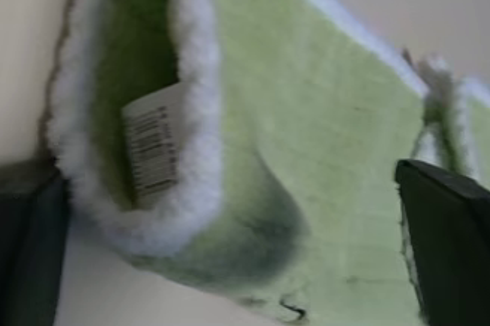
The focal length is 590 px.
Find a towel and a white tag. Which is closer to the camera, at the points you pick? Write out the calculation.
Towel: pixel (287, 103), depth ≈ 18.0 cm
White tag: pixel (151, 118), depth ≈ 12.4 cm
Comparison: 12.4 < 18.0
Closer to the camera: white tag
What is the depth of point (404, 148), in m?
0.245
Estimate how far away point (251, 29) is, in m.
0.166
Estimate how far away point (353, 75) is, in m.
0.212
